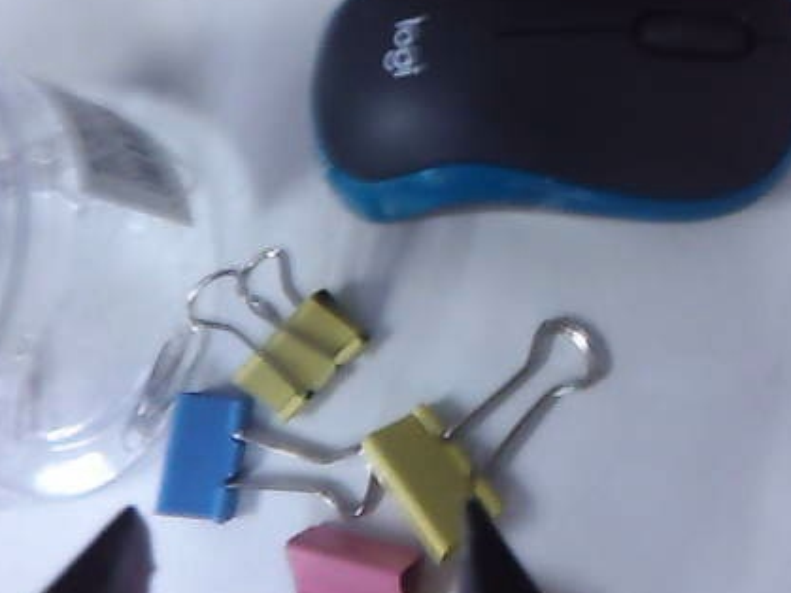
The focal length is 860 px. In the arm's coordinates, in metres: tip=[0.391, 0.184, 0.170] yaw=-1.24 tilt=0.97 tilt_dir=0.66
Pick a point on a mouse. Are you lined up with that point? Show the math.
Mouse: at (595, 68)
Going straight down, the gripper lands at: (528, 509)
Offset right in the image: about 0.025 m
Offset up in the image: about 0.071 m
Image right, in the arm's axes = (cos(yaw), sin(yaw)) = (cos(-1.24), sin(-1.24)) = (0.325, -0.946)
Image up, in the arm's axes = (-sin(yaw), cos(yaw)) = (0.946, 0.325)
Move = offset right * image right + offset up * image up = 0.025 * (0.325, -0.946) + 0.071 * (0.946, 0.325) = (0.075, -0.001) m
New position = tip + move = (0.391, 0.184) + (0.075, -0.001) = (0.466, 0.183) m
Distance to move = sqrt(0.075^2 + (-0.001)^2) = 0.075 m
Lined up (within 0.02 m)? 0.075 >= 0.02, so no
